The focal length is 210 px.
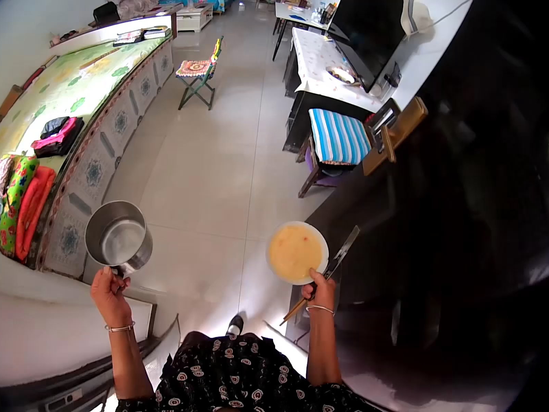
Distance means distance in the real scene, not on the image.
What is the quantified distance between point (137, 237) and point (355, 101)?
55.40 inches

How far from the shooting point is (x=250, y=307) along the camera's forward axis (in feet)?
4.198

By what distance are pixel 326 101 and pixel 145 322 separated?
2042 mm

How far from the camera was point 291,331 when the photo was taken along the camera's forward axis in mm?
1137

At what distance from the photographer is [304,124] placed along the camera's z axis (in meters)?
1.577

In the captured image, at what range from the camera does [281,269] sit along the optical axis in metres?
0.470

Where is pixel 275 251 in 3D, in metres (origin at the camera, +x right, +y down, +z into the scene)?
(0.002, 0.106, 0.485)

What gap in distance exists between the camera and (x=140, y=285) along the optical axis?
3.736ft

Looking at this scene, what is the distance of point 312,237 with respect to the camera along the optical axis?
0.525 m

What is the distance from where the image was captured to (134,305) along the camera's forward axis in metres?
0.941

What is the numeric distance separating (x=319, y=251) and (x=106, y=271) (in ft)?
1.534

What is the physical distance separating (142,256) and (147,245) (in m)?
0.029

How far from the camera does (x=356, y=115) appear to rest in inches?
83.29

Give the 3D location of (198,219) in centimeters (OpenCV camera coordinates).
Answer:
(-51.2, 9.3, 136.5)

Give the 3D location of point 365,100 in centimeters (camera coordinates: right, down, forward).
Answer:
(63.5, -71.0, 122.0)

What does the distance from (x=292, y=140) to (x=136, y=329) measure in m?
1.805

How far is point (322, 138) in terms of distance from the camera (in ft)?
3.989

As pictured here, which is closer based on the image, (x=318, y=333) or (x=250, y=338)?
(x=318, y=333)

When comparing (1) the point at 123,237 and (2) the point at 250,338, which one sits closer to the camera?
(1) the point at 123,237

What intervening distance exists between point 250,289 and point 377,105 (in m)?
1.538
